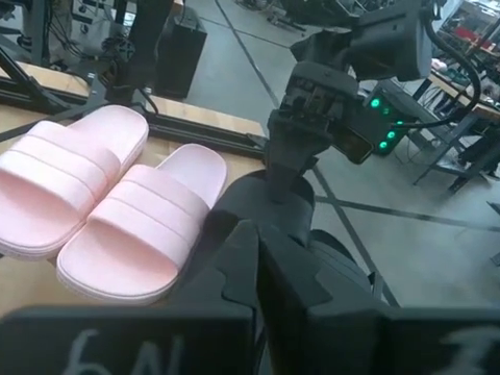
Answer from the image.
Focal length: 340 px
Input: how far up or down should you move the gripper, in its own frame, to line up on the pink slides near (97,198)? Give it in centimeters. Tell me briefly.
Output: Shift 6.1 centimeters down.
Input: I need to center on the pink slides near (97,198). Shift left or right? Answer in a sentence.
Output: Relative to the gripper, the pink slides near (97,198) is on the left.
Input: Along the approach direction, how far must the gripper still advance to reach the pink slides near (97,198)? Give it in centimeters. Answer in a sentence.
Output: Projected onto the approach axis, the distance from the fingertips to the pink slides near (97,198) comes to 18.2 centimeters.
